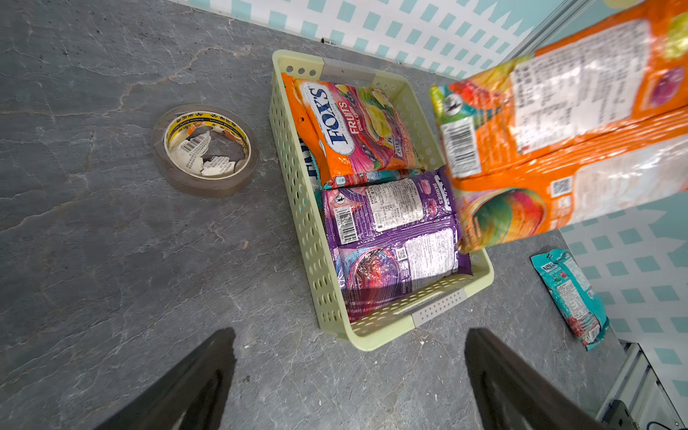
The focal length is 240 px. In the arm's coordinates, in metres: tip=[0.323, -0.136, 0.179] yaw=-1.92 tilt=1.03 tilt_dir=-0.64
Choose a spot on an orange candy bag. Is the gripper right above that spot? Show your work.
Orange candy bag: pixel (558, 141)
Where the gripper would land: (270, 346)
Gap right in the picture ≈ 0.123 m
Gap up in the picture ≈ 0.104 m
Picture right, in the arm's axes = (cos(yaw), sin(yaw)) = (cos(-1.92), sin(-1.92)) = (-0.342, -0.940)
Picture up, in the arm's axes = (-sin(yaw), cos(yaw)) = (0.940, -0.342)
Move = gap right × picture right + gap up × picture up = 0.123 × (-0.342, -0.940) + 0.104 × (0.940, -0.342) = (0.056, -0.151) m
Goal = tip + move = (0.323, -0.136) + (0.056, -0.151) = (0.379, -0.287) m
Distance to move = √(0.056² + (-0.151)²) = 0.161 m
Lined up (within 0.02 m)? 0.161 ≥ 0.02, so no
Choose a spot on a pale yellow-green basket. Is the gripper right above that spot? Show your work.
Pale yellow-green basket: pixel (373, 340)
Where the gripper would land: (270, 346)
Gap right in the picture ≈ 0.064 m
Gap up in the picture ≈ 0.003 m
Picture right, in the arm's axes = (cos(yaw), sin(yaw)) = (cos(-1.92), sin(-1.92)) = (-0.342, -0.940)
Picture up, in the arm's axes = (-sin(yaw), cos(yaw)) = (0.940, -0.342)
Move = gap right × picture right + gap up × picture up = 0.064 × (-0.342, -0.940) + 0.003 × (0.940, -0.342) = (-0.019, -0.061) m
Goal = tip + move = (0.323, -0.136) + (-0.019, -0.061) = (0.304, -0.197) m
Distance to move = √((-0.019)² + (-0.061)²) = 0.064 m
Lined up (within 0.02 m)? 0.064 ≥ 0.02, so no
